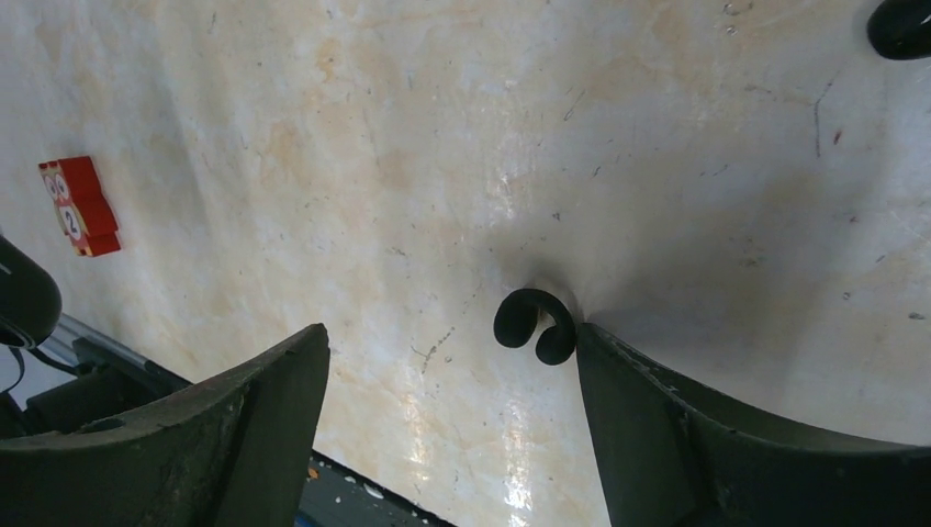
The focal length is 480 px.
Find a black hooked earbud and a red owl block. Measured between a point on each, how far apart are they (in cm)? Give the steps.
Black hooked earbud: at (525, 302), depth: about 15.5 cm
Red owl block: at (69, 175), depth: about 32.2 cm
Offset across the image: about 30.1 cm
Depth offset = 32.2 - 15.5 = 16.7 cm
Distance = sqrt(offset across the image^2 + depth offset^2) = sqrt(30.1^2 + 16.7^2) = 34.4 cm
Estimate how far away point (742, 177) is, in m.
0.113
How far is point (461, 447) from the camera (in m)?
0.204
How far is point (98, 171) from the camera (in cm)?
33.0
